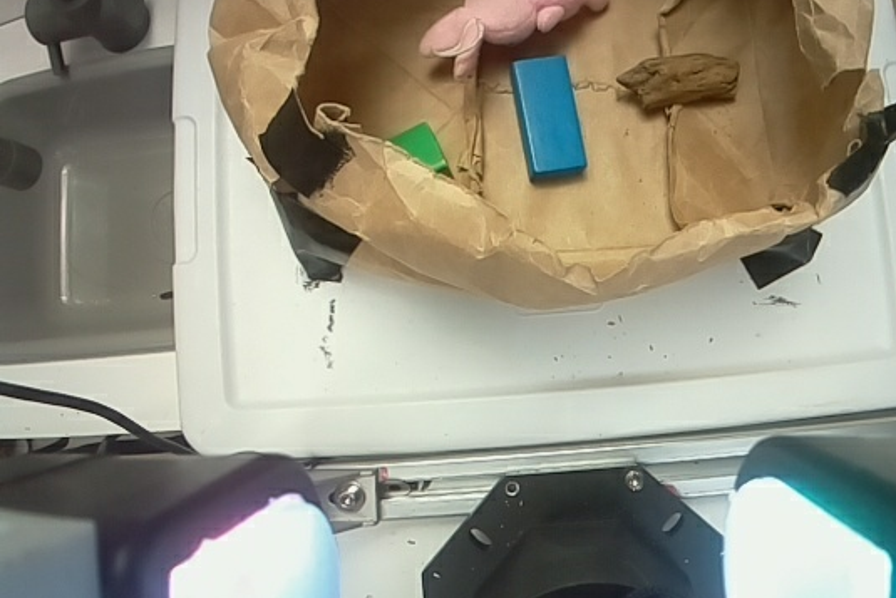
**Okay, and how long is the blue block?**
Approx. 6.4cm.

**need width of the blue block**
Approx. 3.0cm.

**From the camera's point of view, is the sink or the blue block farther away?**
The sink.

